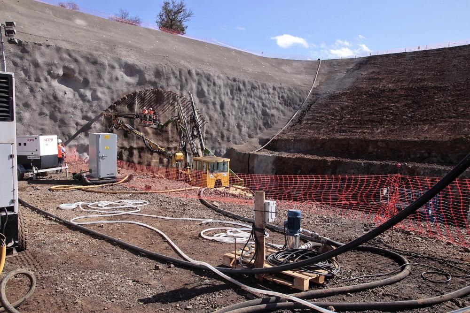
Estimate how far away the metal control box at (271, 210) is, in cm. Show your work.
Edges: (270, 200), (270, 223)
Actual size ≈ 30.9 cm
Size in pixels = 223 - 200 = 23 px
Focal length ≈ 350 px
Distance from the camera = focal length · actual size / size in pixels = 350 · 30.9 / 23 = 470.2 cm
